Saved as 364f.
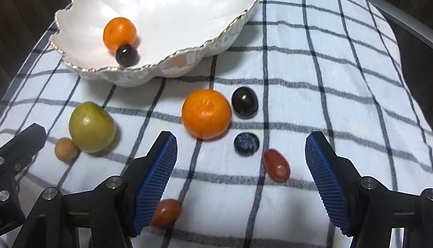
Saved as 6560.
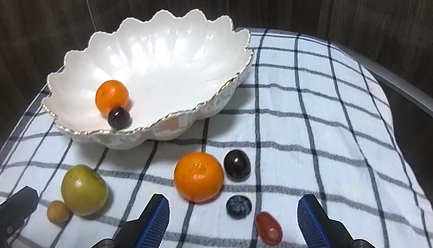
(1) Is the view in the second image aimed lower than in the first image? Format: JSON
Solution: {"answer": "no"}
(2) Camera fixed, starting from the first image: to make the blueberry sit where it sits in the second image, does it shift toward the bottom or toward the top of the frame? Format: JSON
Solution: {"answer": "toward the bottom"}
